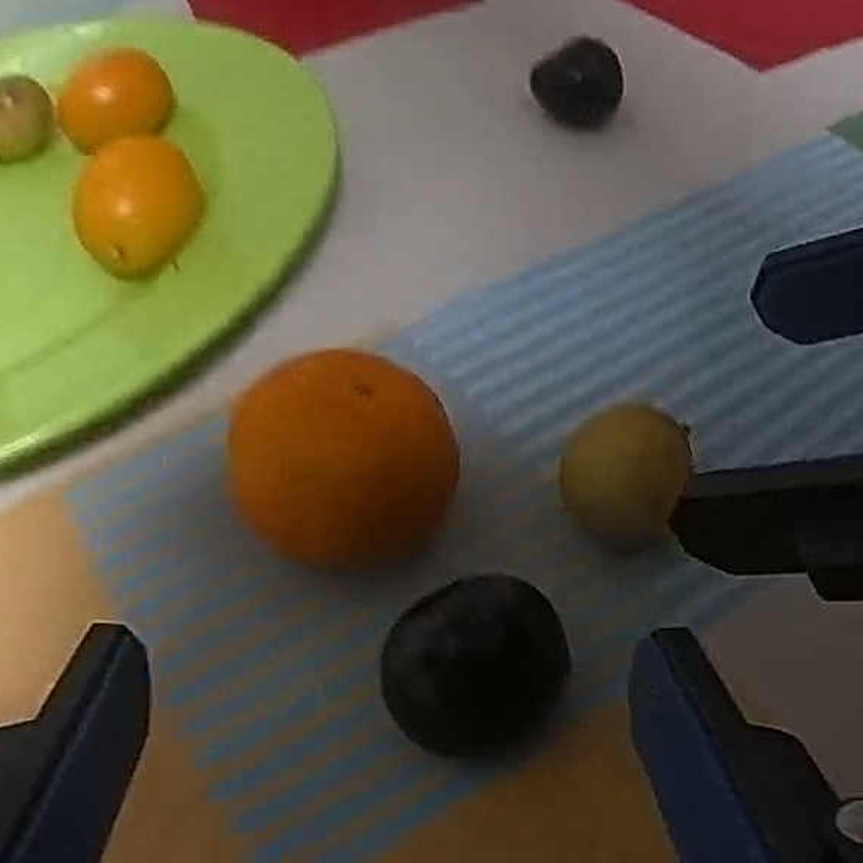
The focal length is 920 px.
(1) Let's figure out how wide the dark fruit at (477, 662) is.
Solution: 1.2 inches.
(2) What's the distance from my viewpoint to the dark fruit at (477, 662)?
Solution: 5.3 inches.
